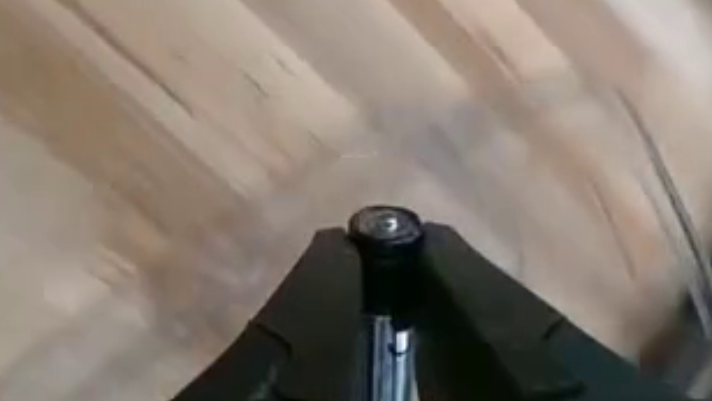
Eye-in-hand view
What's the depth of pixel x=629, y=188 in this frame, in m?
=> About 0.388 m
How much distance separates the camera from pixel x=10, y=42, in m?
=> About 0.258 m
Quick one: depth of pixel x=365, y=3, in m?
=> About 0.311 m
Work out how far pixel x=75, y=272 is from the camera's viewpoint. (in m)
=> About 0.283 m
